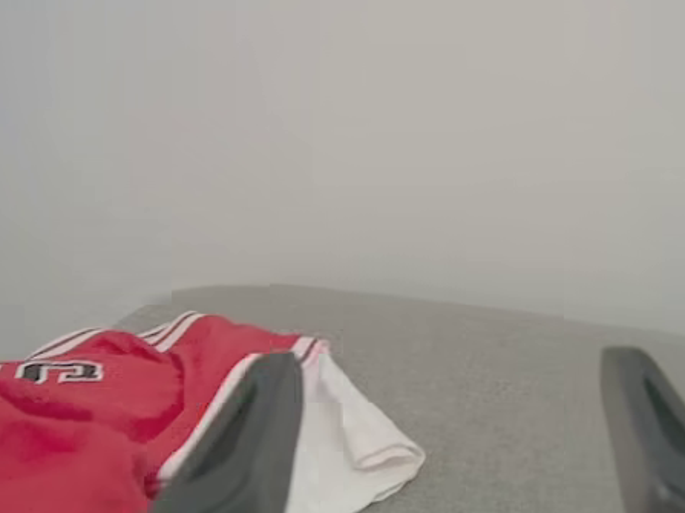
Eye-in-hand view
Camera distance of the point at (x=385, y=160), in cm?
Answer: 65 cm
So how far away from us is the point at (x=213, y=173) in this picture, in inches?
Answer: 28 in
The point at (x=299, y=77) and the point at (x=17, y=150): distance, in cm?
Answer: 29 cm
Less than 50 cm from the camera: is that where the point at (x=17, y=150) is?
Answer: No
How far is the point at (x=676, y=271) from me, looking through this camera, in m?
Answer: 0.62 m
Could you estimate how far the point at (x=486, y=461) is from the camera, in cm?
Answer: 35 cm
